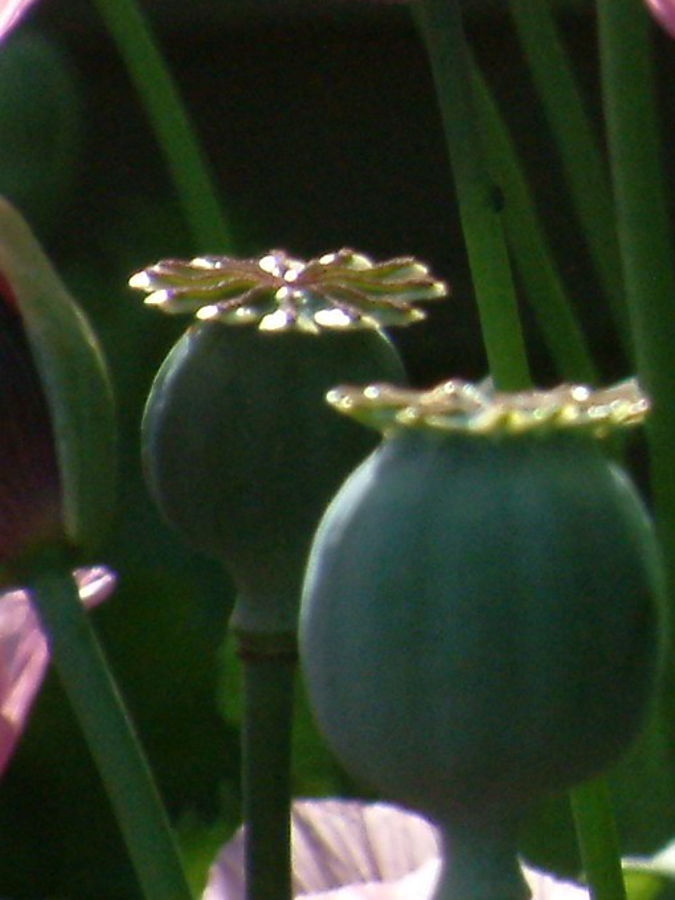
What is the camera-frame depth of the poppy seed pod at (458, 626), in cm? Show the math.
Edge pixels: (455, 380), (455, 819)
Real size across the view ~ 4.2 cm
Size in the image = 819 - 380 = 439 px
Focal length ~ 15400 px
Depth = focal length * real size / size in the image = 15400 * 4.2 / 439 = 147.3 cm
